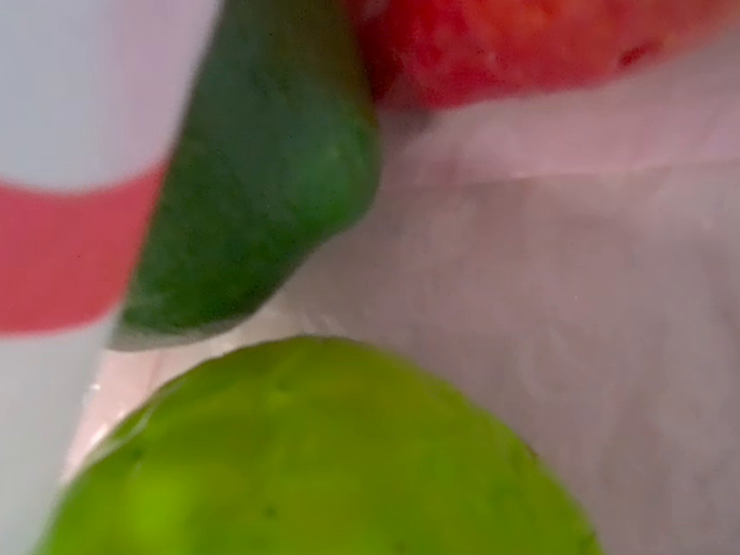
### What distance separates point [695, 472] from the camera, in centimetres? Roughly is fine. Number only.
10

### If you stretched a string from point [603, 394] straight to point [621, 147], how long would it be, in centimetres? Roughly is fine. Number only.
4

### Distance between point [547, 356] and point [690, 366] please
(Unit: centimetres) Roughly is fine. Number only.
2

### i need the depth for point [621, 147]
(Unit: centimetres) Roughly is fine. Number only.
10

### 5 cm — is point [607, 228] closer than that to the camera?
no

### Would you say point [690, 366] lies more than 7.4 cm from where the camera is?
yes

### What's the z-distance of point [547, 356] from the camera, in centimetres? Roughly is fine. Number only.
10

